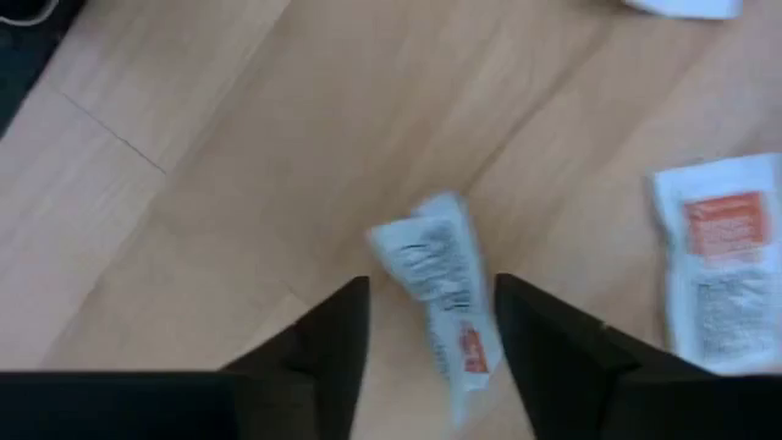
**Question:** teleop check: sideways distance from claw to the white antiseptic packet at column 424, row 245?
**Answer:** left: 0.002m

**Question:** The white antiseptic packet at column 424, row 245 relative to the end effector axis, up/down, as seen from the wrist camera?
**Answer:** up: 0.013m

